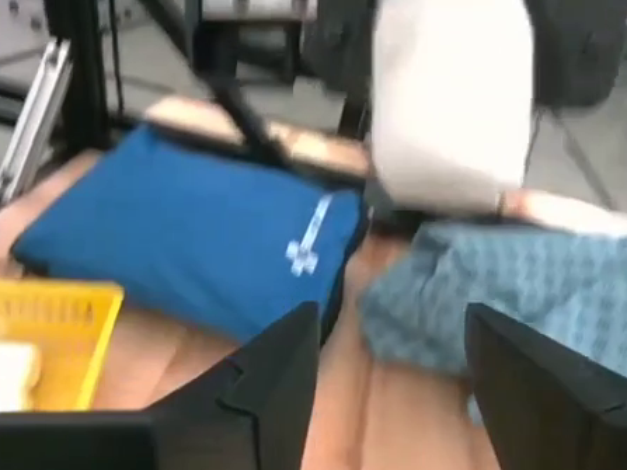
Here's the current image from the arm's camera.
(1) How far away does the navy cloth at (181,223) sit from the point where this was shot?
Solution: Roughly 32.0 centimeters from the viewpoint.
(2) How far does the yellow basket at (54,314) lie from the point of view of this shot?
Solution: It's roughly 26.7 centimeters from the lens.
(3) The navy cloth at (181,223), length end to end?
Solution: Best guess, 21.1 centimeters.
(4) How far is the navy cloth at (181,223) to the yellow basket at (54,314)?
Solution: It comes to 9.5 centimeters.
